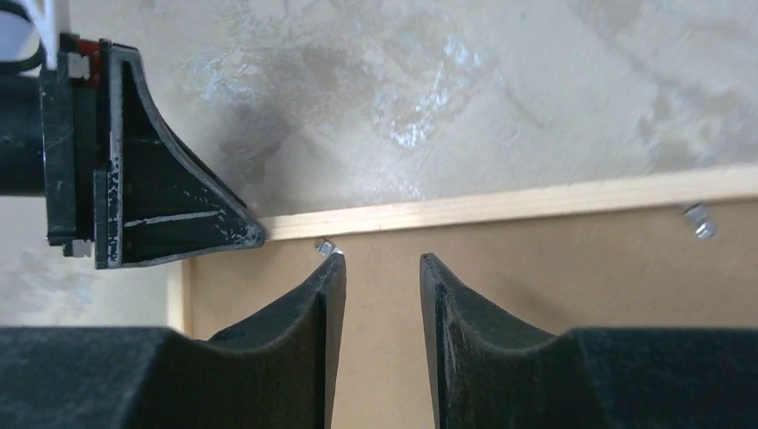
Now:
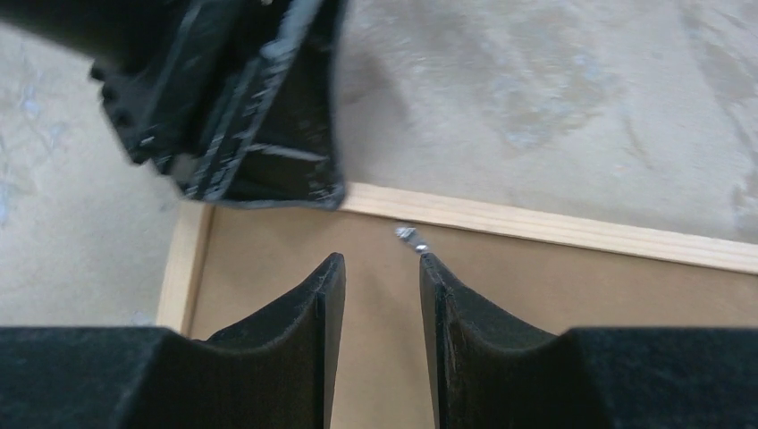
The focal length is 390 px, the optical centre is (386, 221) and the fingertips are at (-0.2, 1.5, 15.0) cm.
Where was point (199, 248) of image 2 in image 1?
[186, 293]
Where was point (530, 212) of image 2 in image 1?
[420, 203]
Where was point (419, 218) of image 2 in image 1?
[327, 233]
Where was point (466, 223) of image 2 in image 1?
[362, 227]
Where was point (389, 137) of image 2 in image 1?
[306, 170]
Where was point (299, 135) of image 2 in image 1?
[187, 201]
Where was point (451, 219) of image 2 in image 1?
[350, 227]
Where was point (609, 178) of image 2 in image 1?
[500, 148]
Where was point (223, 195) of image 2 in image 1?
[121, 261]
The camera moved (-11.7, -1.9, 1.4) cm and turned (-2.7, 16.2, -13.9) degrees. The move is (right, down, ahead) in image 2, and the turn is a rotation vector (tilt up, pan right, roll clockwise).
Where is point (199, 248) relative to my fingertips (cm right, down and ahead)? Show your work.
Same point in image 1: (186, 293)
Lens distortion: small
With the camera's turn undone = (186, 293) rotated by (2.7, -16.2, 13.9) degrees = (7, 212)
Parallax in x = 7 - 199 = -192 px
Pixels from centre = 7 - 386 = -379 px
Depth = (focal length × move right - pixels from centre × move ahead) / parallax = (390 × (-11.7) - (-379) × 1.4) / (-192) = (-4563 - (-530.6)) / (-192) = -4032.4 / (-192) = 21.0 cm
Right of the camera = (x - centre x) × depth / focal length = (199 - 386) × 21.0 / 390 = -10.1 cm
Down from the camera = (y - centre y) × depth / focal length = (248 - 221) × 21.0 / 390 = 1.5 cm
Offset = (right, down, depth) - fingertips = (-10.1, 1.5, 21.0) - (-0.2, 1.5, 15.0) = (-9.9, 0.0, 6.0) cm
If I closed now, would that point be between the fingertips? no
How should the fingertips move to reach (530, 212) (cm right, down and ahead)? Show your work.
Same point in image 1: (420, 203)
Lens distortion: small
With the camera's turn undone = (420, 203) rotated by (2.7, -16.2, 13.9) degrees = (315, 180)
Parallax in x = 315 - 530 = -215 px
Pixels from centre = 315 - 386 = -71 px
Depth = (focal length × move right - pixels from centre × move ahead) / parallax = (390 × (-11.7) - (-71) × 1.4) / (-215) = (-4563 - (-99.4)) / (-215) = -4463.6 / (-215) = 20.8 cm
Right of the camera = (x - centre x) × depth / focal length = (530 - 386) × 20.8 / 390 = 7.7 cm
Down from the camera = (y - centre y) × depth / focal length = (212 - 221) × 20.8 / 390 = -0.5 cm
Offset = (right, down, depth) - fingertips = (7.7, -0.5, 20.8) - (-0.2, 1.5, 15.0) = (7.9, -2.0, 5.8) cm
If I closed now, would that point be between the fingertips? no
